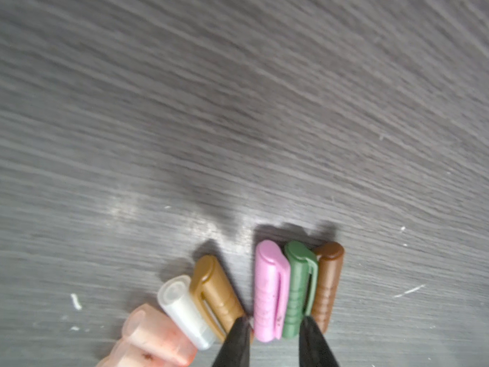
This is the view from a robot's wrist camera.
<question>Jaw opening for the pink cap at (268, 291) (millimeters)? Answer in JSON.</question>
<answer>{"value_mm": 17}</answer>
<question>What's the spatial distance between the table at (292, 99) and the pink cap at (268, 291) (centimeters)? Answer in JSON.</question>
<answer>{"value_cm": 8.0}</answer>
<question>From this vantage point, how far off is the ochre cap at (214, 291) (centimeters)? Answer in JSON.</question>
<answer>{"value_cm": 10.8}</answer>
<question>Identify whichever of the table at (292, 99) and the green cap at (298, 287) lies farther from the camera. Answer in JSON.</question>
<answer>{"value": "green cap"}</answer>
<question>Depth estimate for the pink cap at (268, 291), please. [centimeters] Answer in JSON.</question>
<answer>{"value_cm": 11.5}</answer>
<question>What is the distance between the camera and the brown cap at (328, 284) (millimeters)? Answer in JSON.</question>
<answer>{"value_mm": 122}</answer>
